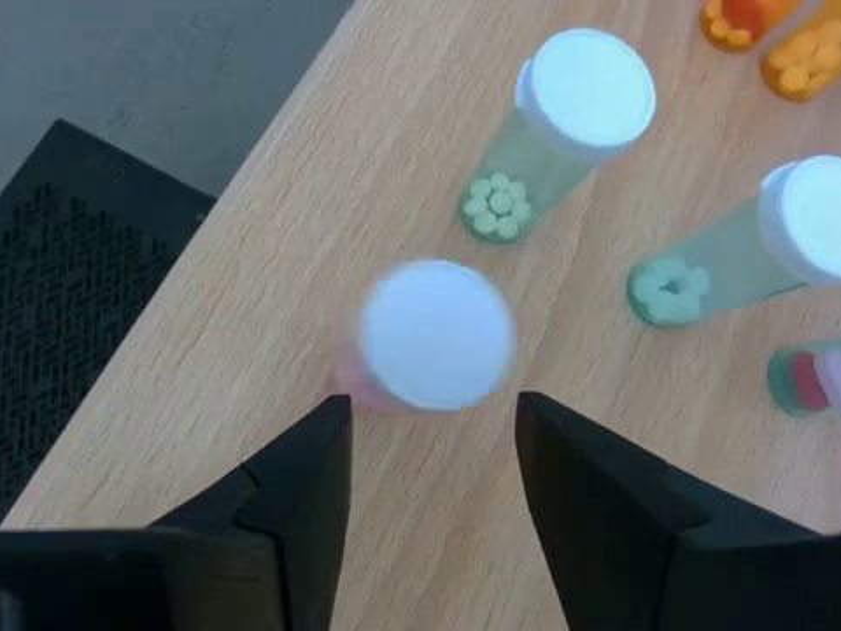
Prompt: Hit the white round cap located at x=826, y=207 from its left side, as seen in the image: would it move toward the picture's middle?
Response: no

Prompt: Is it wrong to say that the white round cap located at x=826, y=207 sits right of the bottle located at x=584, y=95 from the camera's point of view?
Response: no

